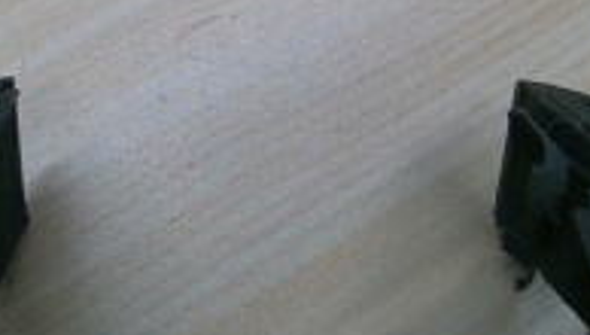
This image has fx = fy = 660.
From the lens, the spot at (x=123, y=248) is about ten centimetres away.
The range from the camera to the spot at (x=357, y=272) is ten centimetres.
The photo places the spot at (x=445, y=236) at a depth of eleven centimetres.
